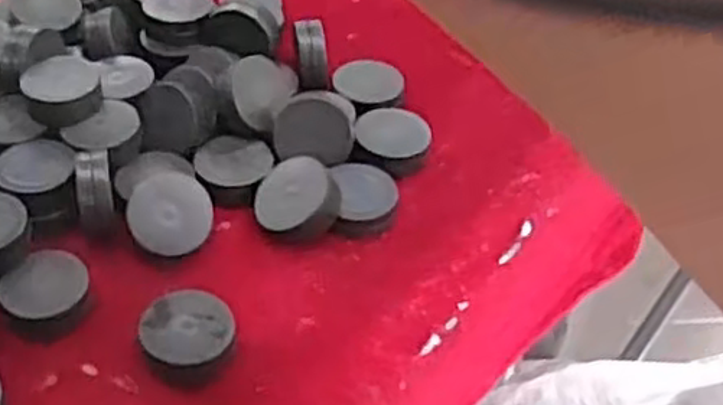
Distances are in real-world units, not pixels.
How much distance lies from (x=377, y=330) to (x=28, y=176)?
0.484 feet

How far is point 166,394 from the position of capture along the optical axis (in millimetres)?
313

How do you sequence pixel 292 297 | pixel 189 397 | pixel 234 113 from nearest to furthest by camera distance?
pixel 189 397 → pixel 292 297 → pixel 234 113

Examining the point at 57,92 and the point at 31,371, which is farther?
the point at 57,92

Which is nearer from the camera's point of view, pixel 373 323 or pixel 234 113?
pixel 373 323

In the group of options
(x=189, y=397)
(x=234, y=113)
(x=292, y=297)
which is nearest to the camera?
(x=189, y=397)

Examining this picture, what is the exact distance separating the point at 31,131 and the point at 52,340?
0.312 feet

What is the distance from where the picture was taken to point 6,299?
1.066 ft

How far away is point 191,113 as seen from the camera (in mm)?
388

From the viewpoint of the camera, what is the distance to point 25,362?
31.7cm

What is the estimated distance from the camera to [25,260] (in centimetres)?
33.1

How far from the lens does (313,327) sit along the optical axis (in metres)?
0.337

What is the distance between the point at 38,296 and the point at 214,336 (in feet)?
0.226

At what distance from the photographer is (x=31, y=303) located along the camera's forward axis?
327 mm

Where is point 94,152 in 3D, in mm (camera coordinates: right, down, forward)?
(-105, -20, 358)

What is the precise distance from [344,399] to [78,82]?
17.7cm

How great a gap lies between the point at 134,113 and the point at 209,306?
0.104 metres

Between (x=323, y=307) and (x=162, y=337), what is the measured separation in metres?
0.063

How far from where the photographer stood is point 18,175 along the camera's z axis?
1.160 ft

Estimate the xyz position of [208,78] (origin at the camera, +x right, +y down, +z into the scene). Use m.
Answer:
(-0.066, -0.053, 0.394)

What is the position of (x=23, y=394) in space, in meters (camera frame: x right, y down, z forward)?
(-0.115, 0.066, 0.309)

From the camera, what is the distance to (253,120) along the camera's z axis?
0.391m

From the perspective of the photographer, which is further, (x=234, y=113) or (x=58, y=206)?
(x=234, y=113)
